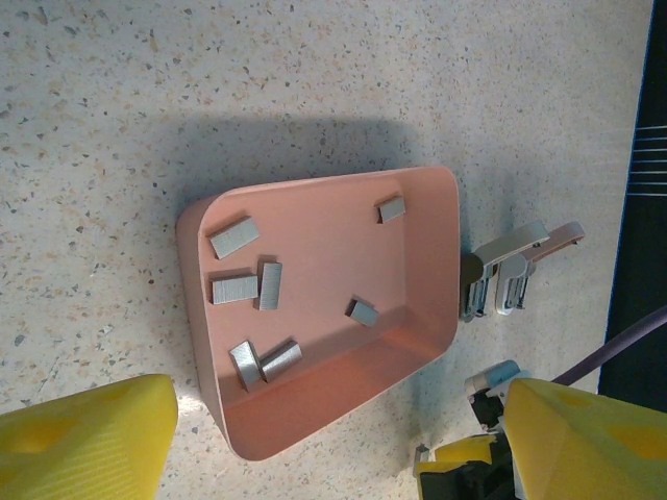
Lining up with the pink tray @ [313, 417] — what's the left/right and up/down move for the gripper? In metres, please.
left by 0.014, down by 0.108
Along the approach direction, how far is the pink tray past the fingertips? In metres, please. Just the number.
0.086
